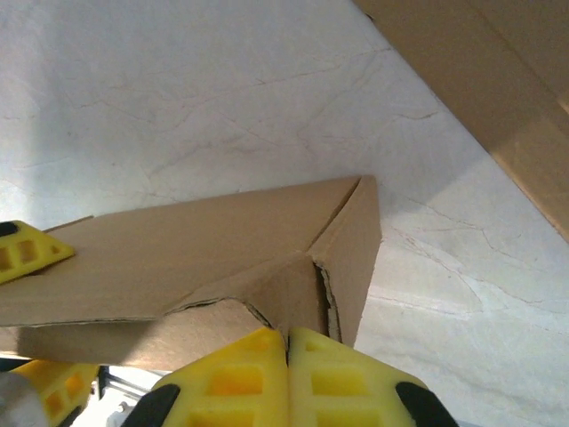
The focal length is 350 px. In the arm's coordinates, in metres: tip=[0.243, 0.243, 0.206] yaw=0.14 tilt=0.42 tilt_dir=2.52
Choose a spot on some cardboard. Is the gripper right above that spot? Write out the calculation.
Cardboard: pixel (492, 57)
Going straight down, the gripper lands at: (304, 315)
Offset right in the picture: about 0.082 m
Offset up in the picture: about 0.110 m
Picture right, in the arm's axes = (cos(yaw), sin(yaw)) = (cos(0.14), sin(0.14)) = (0.990, 0.140)
Picture up, in the arm's axes = (-sin(yaw), cos(yaw)) = (-0.140, 0.990)
Move = offset right * picture right + offset up * picture up = 0.082 * (0.990, 0.140) + 0.110 * (-0.140, 0.990) = (0.066, 0.120) m
New position = tip + move = (0.243, 0.243) + (0.066, 0.120) = (0.309, 0.363) m
Distance to move = sqrt(0.066^2 + 0.120^2) = 0.137 m
Lined up (within 0.02 m)? 0.137 >= 0.02, so no
